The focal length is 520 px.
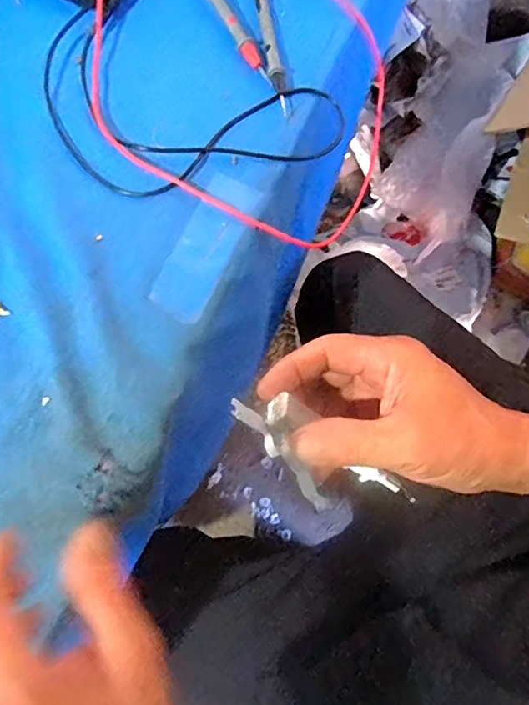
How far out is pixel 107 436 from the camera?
0.368m

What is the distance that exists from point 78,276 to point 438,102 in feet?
2.506

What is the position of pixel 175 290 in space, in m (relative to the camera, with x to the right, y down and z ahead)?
(-0.066, -0.047, 0.390)

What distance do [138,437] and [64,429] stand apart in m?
0.050

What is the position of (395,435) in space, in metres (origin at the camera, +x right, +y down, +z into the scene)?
(0.067, 0.043, 0.269)

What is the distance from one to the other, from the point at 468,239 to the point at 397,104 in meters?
0.281

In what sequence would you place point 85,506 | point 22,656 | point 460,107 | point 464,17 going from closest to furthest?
point 22,656 → point 85,506 → point 464,17 → point 460,107

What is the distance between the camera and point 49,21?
0.428m

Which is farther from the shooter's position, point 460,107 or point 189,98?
point 460,107

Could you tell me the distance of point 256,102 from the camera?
40.8 cm

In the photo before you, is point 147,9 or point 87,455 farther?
point 147,9

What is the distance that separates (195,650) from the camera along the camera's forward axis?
0.458 metres

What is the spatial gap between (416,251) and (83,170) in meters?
0.762

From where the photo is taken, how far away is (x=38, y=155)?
1.342 ft

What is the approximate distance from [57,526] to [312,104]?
1.191 ft

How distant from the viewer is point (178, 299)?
390 millimetres

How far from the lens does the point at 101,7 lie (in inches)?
16.23

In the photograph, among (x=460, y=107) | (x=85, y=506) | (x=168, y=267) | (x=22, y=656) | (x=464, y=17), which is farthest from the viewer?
(x=460, y=107)

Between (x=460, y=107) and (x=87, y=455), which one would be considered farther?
(x=460, y=107)

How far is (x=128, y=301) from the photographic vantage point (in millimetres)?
382

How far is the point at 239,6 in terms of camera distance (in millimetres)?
423

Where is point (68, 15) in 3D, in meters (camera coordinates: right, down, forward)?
(-0.163, -0.280, 0.427)

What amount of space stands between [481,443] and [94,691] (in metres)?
0.216
